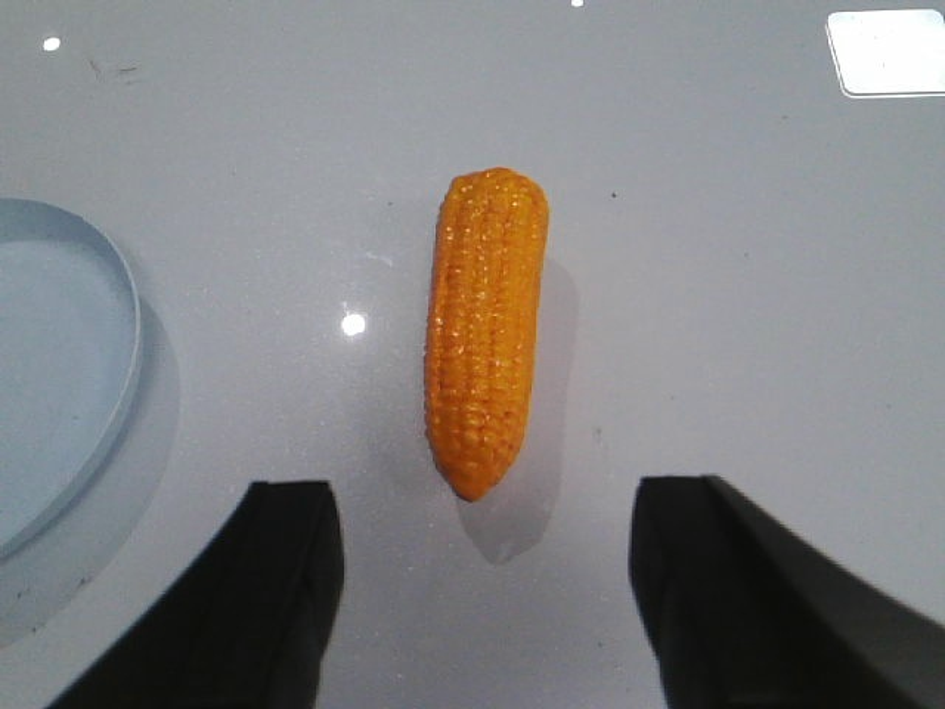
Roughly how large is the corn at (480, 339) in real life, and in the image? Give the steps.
True size: about 13.4 cm
Edge pixels: (465, 498), (498, 167)
Size in the image = sqrt((498 - 465)^2 + (498 - 167)^2) = 333 px
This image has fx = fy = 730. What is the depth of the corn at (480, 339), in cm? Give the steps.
Distance = focal length * true size / size in the image = 730 * 13.4 / 333 = 29.4 cm
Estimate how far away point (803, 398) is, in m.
0.286
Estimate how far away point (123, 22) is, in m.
0.432
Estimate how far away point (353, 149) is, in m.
0.369
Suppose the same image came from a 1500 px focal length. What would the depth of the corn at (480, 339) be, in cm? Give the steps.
Distance = focal length * true size / size in the image = 1500 * 13.4 / 333 = 60.4 cm
